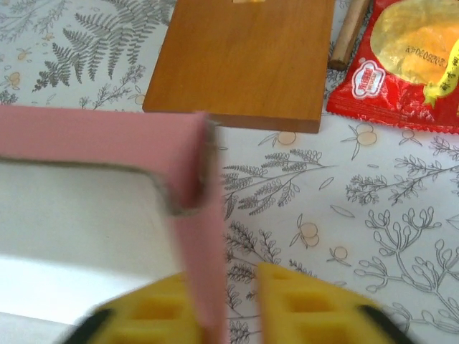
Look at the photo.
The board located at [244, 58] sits 146mm from the gripper's fingertips.
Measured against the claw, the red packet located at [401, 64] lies right.
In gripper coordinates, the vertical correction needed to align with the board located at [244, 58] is 61mm up.
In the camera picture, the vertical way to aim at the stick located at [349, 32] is up.
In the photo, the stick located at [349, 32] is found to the right of the gripper.
